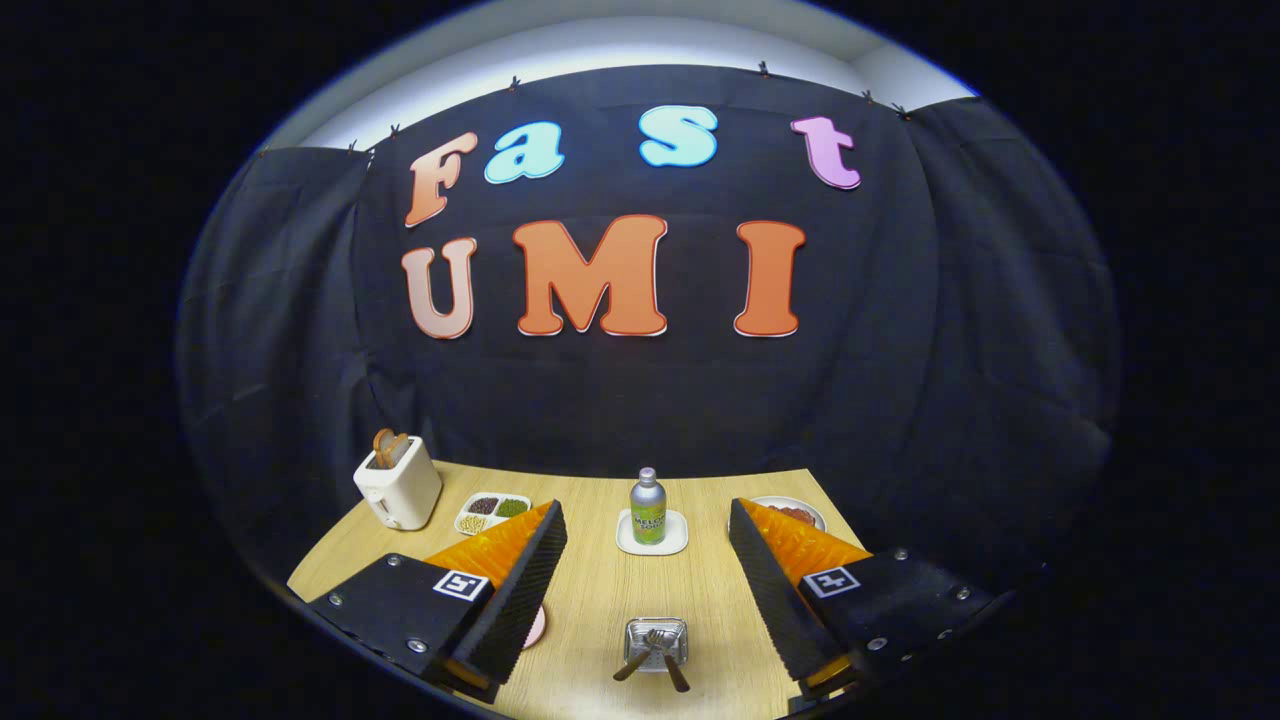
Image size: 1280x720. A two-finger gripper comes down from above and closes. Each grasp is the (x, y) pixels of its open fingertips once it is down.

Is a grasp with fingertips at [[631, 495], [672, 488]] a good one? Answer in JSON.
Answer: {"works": false, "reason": "slips"}

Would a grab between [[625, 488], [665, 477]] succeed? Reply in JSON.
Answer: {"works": true}

